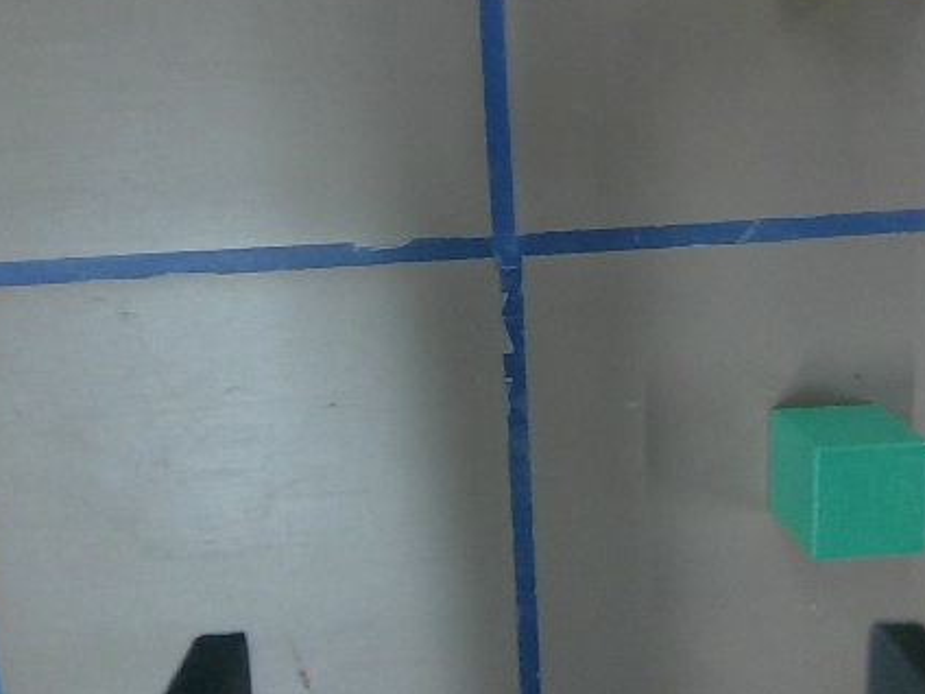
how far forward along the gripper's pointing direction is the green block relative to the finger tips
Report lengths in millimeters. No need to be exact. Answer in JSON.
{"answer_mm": 274}
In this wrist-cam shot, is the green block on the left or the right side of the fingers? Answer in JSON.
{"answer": "right"}
